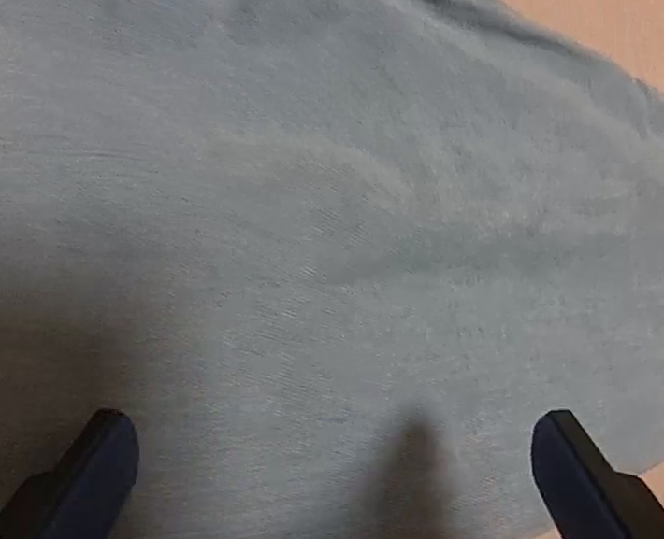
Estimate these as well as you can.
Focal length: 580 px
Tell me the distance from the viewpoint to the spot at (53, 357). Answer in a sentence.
Looking through the camera, the spot at (53, 357) is about 11.2 cm away.
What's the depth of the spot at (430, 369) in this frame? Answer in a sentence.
Looking through the camera, the spot at (430, 369) is about 15.2 cm away.
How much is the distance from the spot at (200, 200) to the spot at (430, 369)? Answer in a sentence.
From the spot at (200, 200) to the spot at (430, 369) it is 7.4 cm.
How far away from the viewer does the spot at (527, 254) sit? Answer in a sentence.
In camera coordinates, the spot at (527, 254) has a depth of 18.1 cm.
